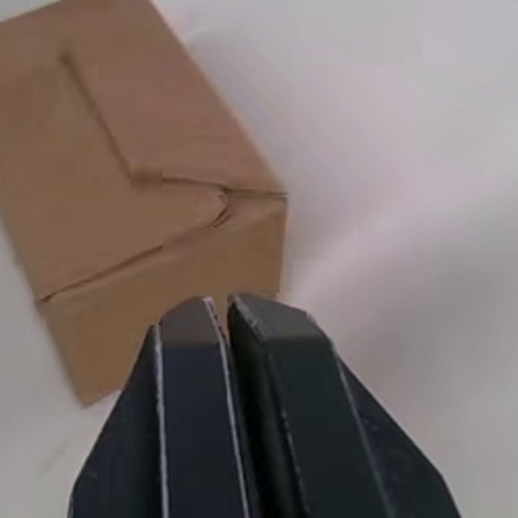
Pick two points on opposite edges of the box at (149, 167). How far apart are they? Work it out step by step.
Real size: about 6.8 cm
Opposite edges: (6, 226), (241, 130)
Size in pixels = sqrt((241 - 6)^2 + (226 - 130)^2) = 254 px
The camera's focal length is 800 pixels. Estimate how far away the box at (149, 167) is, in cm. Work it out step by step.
Depth = focal length * real size / size in pixels = 800 * 6.8 / 254 = 21.4 cm
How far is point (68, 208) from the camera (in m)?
0.21
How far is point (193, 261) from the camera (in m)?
0.21
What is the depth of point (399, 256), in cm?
25.9
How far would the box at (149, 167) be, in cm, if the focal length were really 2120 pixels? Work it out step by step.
Depth = focal length * real size / size in pixels = 2120 * 6.8 / 254 = 56.8 cm
